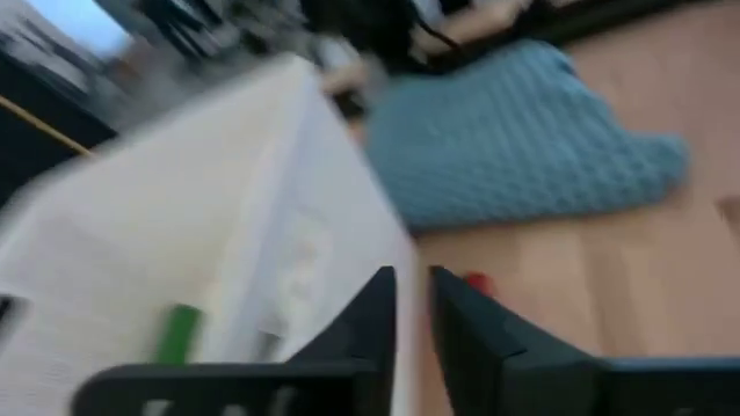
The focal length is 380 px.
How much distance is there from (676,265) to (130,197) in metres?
0.503

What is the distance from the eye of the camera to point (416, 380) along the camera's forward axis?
0.334m

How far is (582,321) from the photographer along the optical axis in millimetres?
306

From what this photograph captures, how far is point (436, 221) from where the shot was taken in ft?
1.337

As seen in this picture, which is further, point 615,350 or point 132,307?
point 132,307

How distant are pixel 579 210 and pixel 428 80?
30.5 cm

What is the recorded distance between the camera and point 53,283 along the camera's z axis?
389mm

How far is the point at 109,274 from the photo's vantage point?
429 mm

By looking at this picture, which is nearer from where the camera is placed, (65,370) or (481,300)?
(481,300)

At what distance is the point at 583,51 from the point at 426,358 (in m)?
0.478

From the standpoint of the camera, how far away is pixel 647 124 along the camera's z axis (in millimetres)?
401

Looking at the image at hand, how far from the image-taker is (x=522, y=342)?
0.205ft

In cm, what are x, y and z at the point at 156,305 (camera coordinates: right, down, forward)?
(-26.6, 12.1, 46.4)

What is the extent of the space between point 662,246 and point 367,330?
13.89 inches

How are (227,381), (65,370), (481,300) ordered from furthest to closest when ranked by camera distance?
1. (65,370)
2. (481,300)
3. (227,381)

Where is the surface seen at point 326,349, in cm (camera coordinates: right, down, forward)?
(-0.7, 2.3, 6.2)

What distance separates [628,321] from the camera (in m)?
0.291

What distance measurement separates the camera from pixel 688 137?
0.370 metres

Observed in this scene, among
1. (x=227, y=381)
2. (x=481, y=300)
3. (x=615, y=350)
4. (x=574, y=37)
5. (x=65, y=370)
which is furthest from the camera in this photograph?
(x=574, y=37)

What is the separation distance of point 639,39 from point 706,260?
1.123 ft

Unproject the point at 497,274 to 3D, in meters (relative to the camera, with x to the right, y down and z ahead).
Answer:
(0.126, 0.065, 0.369)

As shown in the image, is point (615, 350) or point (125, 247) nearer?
point (615, 350)

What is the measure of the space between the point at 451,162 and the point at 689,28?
35.1cm
